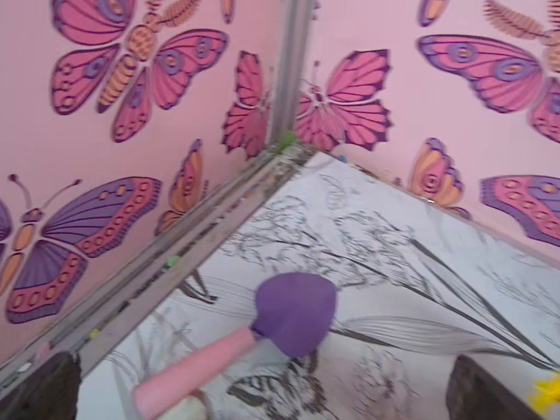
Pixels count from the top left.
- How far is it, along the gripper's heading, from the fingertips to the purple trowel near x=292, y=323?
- 187 millimetres.
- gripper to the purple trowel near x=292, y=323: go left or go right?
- Right.
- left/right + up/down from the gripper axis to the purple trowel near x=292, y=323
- Right: 26 millimetres, then down: 195 millimetres.
